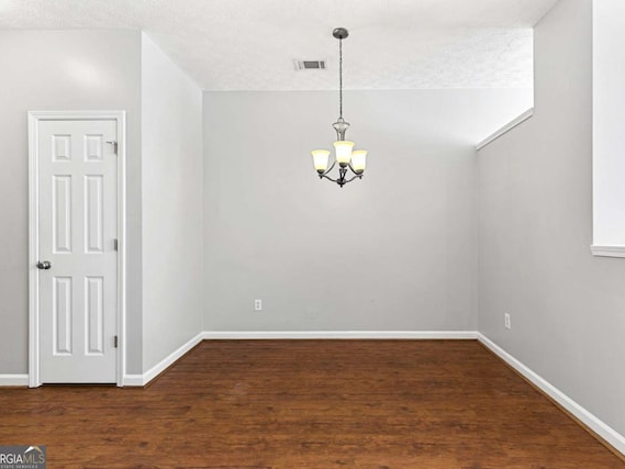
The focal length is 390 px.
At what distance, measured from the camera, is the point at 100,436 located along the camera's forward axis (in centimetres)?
248

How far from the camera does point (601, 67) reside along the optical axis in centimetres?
241

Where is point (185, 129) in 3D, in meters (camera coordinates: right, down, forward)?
(-1.35, -1.12, 4.25)

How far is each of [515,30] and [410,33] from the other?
87 centimetres

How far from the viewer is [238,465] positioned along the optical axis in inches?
83.5

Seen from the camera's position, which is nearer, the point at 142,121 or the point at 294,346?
the point at 142,121

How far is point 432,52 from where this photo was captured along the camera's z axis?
3.65m

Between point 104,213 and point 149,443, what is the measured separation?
183cm

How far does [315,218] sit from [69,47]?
278 centimetres

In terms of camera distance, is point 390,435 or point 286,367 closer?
point 390,435

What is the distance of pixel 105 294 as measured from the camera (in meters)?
3.29

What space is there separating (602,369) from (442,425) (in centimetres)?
102

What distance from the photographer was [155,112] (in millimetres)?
3548

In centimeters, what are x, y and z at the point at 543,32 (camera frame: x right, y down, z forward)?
(182, -159, 304)

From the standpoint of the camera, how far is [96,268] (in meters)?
3.29

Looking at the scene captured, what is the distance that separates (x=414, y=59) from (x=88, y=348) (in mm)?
3908

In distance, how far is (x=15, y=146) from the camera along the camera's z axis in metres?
3.32

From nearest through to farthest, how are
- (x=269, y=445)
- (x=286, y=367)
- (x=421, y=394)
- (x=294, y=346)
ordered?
1. (x=269, y=445)
2. (x=421, y=394)
3. (x=286, y=367)
4. (x=294, y=346)

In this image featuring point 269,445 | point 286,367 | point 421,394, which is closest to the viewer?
point 269,445

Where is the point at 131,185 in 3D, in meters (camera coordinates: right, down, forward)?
(-1.48, -0.40, 3.28)

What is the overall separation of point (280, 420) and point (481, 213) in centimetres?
314

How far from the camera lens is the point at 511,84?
171 inches
